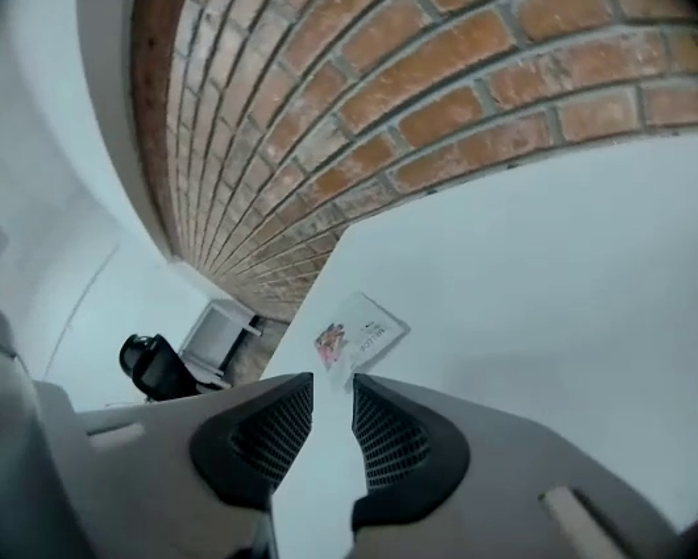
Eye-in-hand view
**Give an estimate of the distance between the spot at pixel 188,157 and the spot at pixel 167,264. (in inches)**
About 88.6in, straight-line.

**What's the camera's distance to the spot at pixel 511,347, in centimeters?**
The depth is 10.5cm.

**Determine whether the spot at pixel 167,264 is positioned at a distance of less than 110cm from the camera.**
nope

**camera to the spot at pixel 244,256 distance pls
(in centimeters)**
Looks like 86.4cm.

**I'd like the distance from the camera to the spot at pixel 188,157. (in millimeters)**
Depth: 417mm.

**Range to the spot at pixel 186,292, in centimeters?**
Close to 201.3cm.

